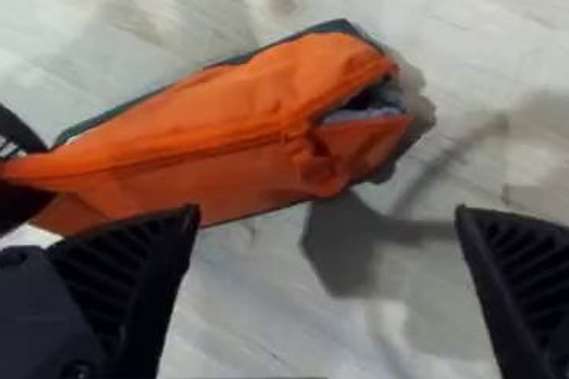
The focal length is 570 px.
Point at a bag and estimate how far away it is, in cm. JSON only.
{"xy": [254, 138], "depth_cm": 23.3}
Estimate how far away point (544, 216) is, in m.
0.28
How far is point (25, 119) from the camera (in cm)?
38.6
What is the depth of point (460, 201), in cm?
29.8
